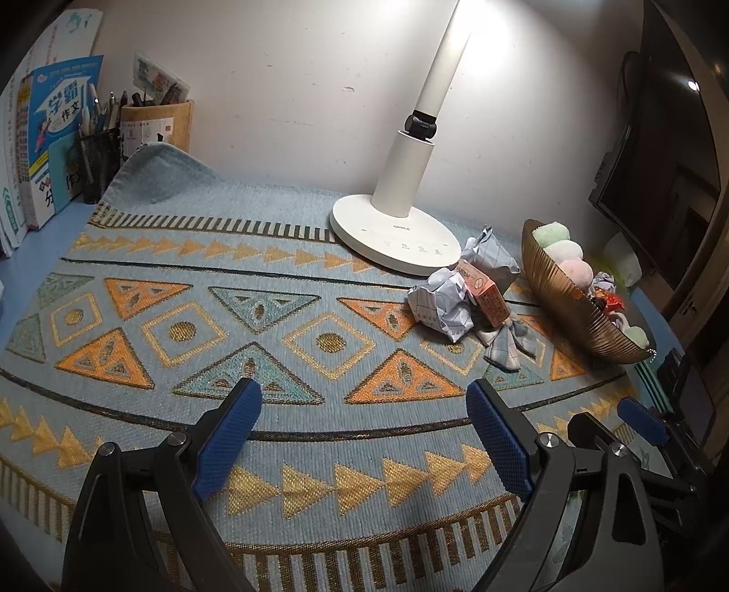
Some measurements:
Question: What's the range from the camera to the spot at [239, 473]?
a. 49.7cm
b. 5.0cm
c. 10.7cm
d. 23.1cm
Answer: c.

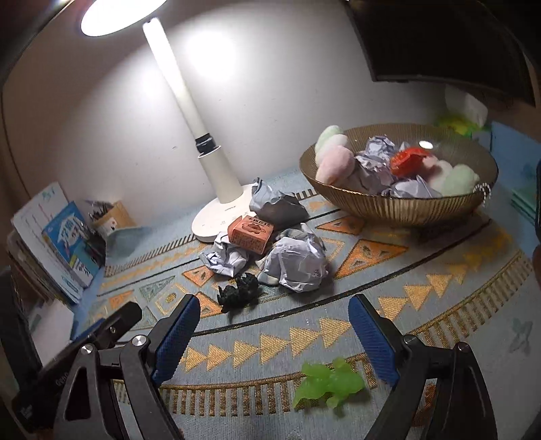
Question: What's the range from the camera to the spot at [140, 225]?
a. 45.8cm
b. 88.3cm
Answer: a.

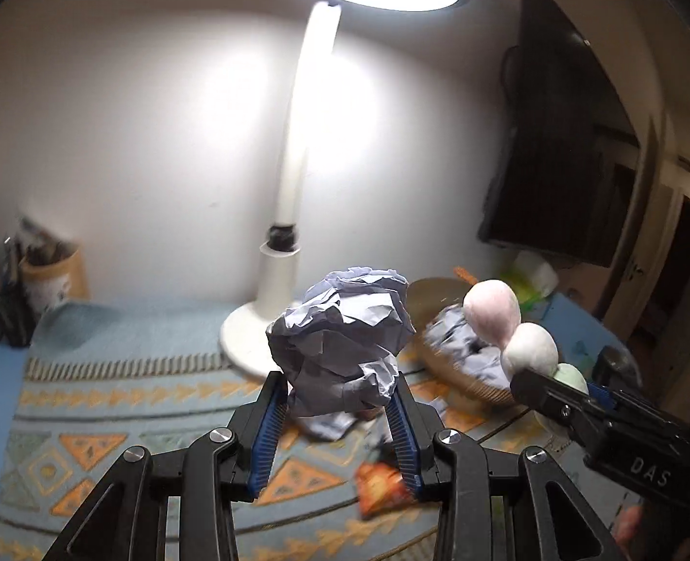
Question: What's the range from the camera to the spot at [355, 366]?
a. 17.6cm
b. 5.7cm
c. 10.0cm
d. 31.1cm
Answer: c.

